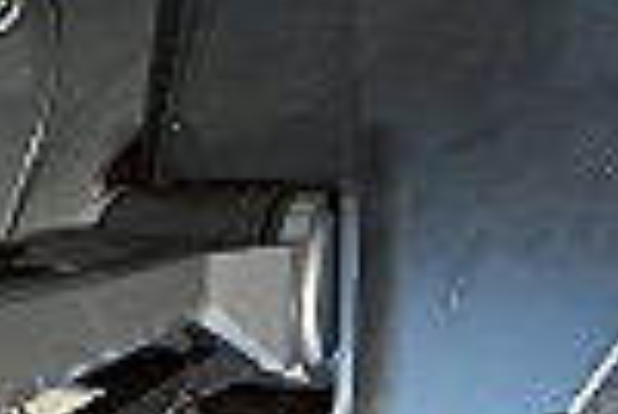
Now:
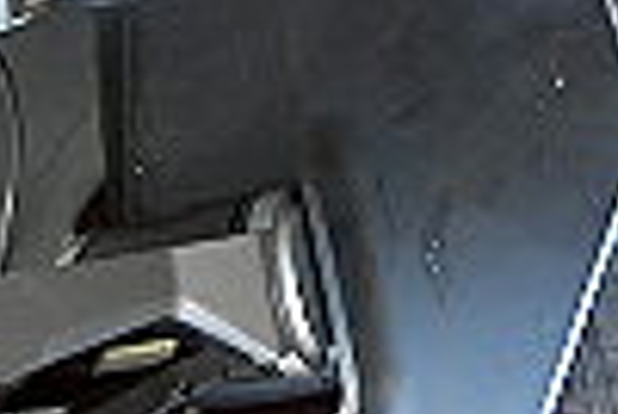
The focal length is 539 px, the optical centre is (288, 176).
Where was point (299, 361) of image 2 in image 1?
[302, 370]
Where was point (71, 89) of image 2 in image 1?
[124, 29]
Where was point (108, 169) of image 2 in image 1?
[145, 122]
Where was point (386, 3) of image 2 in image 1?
[472, 20]
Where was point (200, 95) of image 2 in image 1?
[255, 66]
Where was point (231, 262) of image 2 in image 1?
[262, 274]
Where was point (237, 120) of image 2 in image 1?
[288, 102]
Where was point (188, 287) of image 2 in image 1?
[217, 296]
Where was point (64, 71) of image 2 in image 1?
[122, 7]
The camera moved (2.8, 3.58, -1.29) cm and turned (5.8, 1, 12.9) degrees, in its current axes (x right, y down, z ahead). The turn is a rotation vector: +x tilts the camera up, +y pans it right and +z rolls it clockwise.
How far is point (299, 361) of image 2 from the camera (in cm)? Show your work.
Same point in image 1: (302, 370)
Lens distortion: small
Without the rotation = (302, 370) rotated by (-5.8, -1, -12.9) degrees = (344, 426)
Disparity in y = 426 - 361 = 65 px
Pixels from centre = 426 - 176 = 250 px
Depth = (focal length * move down - pixels from centre * move ahead) / disparity = (539 * 3.58 - 250 * (-1.29)) / 65 = (1929.62 - (-322.5)) / 65 = 2252.12 / 65 = 34.6 cm
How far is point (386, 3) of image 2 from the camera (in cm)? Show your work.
Same point in image 1: (472, 20)
Lens distortion: small
Without the rotation = (472, 20) rotated by (-5.8, -1, -12.9) degrees = (425, 43)
Disparity in y = 43 - 3 = 40 px
Pixels from centre = 43 - 176 = -133 px
Depth = (focal length * move down - pixels from centre * move ahead) / disparity = (539 * 3.58 - (-133) * (-1.29)) / 40 = (1929.62 - 171.57) / 40 = 1758.05 / 40 = 44.0 cm
